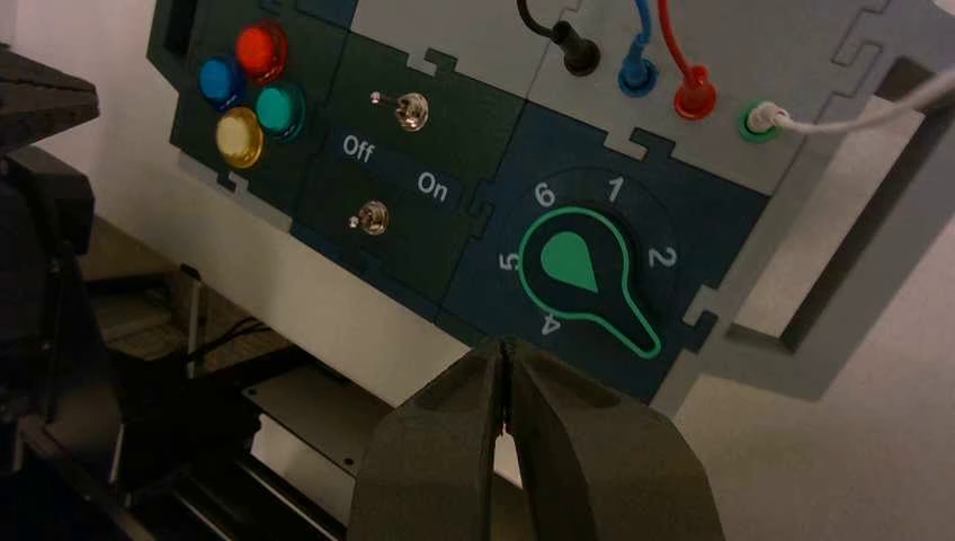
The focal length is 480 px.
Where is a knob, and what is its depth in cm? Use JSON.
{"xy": [571, 263], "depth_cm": 17.8}
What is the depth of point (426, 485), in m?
0.070
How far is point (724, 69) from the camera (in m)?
0.168
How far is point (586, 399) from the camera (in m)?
0.092
